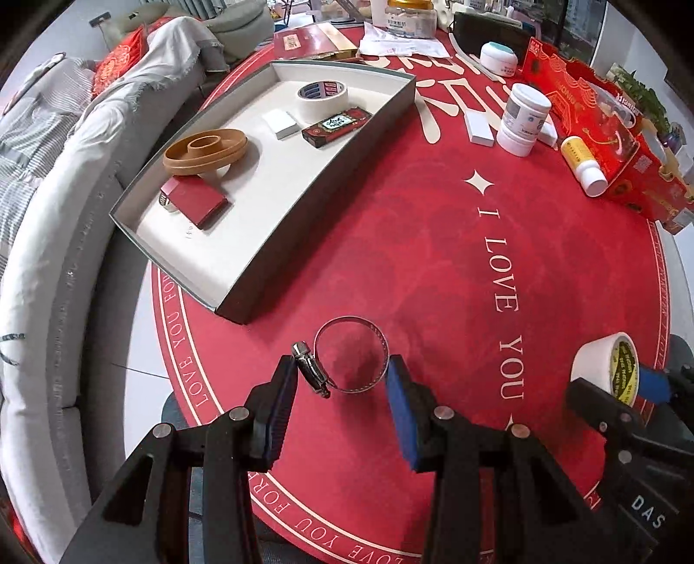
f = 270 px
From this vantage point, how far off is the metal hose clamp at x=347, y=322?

15.9 cm

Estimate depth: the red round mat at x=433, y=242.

16.9 cm

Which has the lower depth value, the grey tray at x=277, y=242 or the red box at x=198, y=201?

The grey tray

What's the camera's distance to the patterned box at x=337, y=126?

20.1 cm

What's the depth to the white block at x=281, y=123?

21.1 cm

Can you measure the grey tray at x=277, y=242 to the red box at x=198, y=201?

9.5 cm

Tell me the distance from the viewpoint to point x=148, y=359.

62.4 cm

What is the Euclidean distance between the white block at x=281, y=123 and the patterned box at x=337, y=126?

5.7 cm

